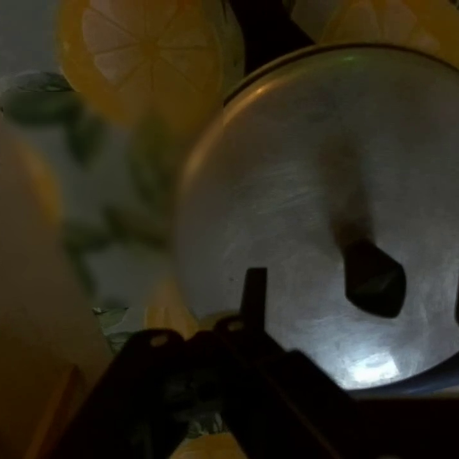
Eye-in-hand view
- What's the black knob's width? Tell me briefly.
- 0.9 in, roughly.
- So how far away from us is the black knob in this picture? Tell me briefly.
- About 6.4 in from the camera.
